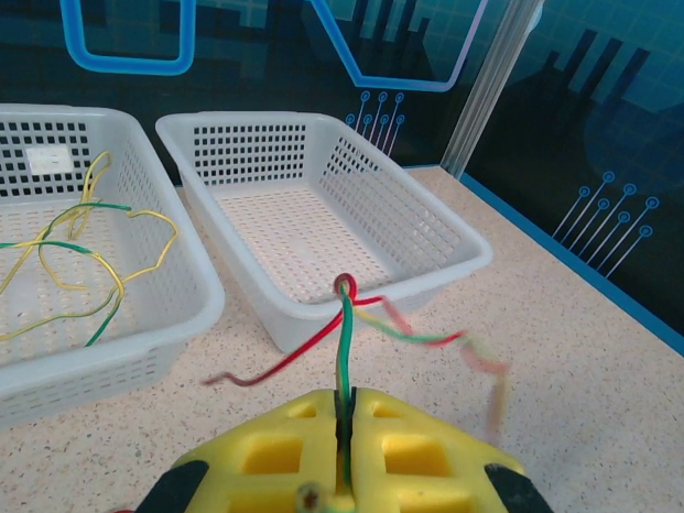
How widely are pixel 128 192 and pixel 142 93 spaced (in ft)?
0.452

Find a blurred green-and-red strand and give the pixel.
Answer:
[427,339]

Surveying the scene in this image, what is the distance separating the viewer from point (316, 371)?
0.405 meters

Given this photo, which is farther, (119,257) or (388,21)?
(388,21)

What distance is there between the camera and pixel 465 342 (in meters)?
0.486

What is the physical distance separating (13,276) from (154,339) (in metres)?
0.231

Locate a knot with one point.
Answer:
(346,284)

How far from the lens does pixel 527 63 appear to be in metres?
0.744

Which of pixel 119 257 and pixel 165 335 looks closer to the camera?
pixel 165 335

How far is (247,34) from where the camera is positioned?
0.530 m

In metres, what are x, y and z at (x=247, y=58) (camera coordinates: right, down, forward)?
(-0.122, -0.254, 0.549)

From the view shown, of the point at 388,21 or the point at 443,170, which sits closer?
the point at 388,21

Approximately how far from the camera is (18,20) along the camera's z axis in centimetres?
40.8

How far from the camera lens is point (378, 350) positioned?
44.5 cm

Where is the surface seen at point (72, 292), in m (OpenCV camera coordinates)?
(-0.253, 0.034, 0.397)

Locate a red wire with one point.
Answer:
[302, 349]

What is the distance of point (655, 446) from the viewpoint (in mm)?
436

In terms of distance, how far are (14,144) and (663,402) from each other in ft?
2.526

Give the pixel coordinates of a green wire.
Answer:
(344, 341)

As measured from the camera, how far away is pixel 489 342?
496 mm

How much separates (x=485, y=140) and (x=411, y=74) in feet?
0.743
